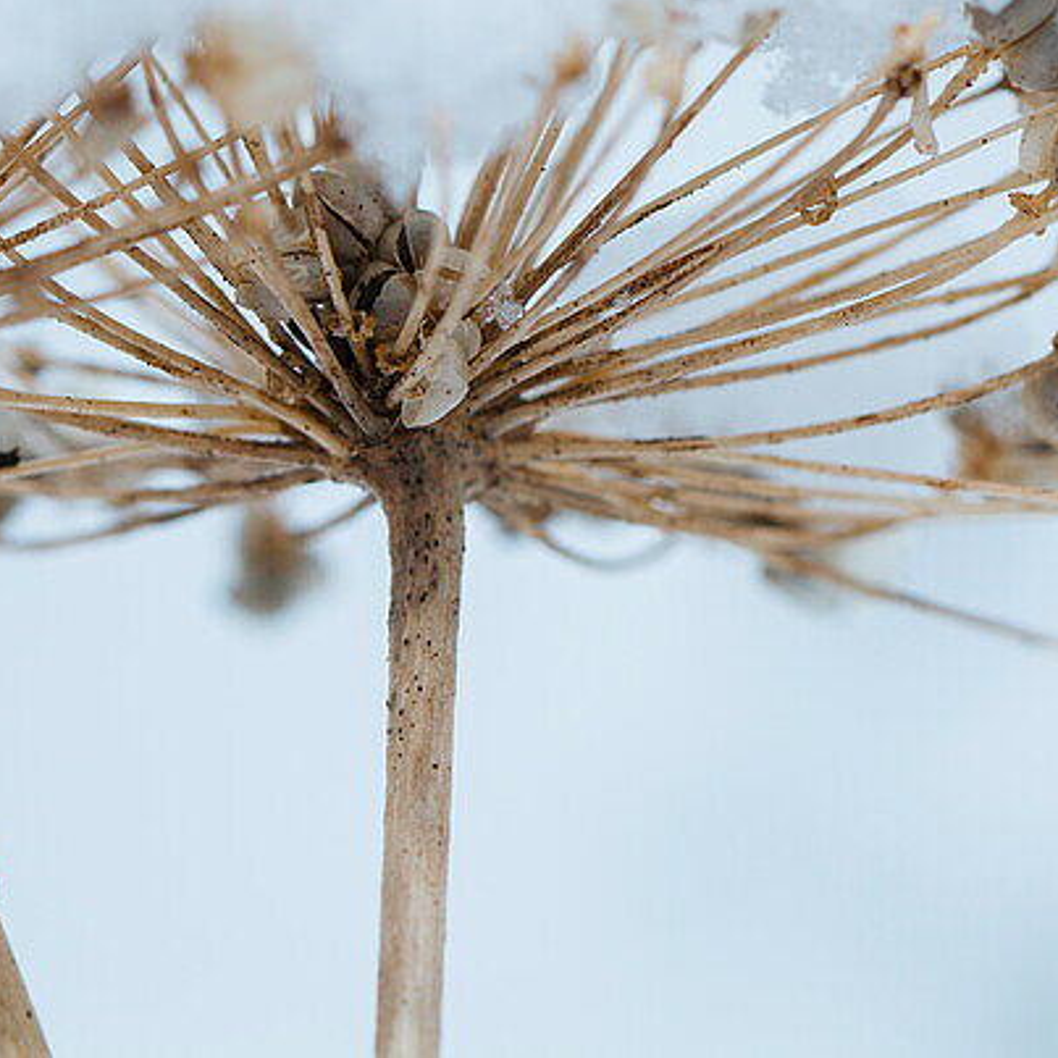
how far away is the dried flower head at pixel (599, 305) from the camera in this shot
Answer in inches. 5.4
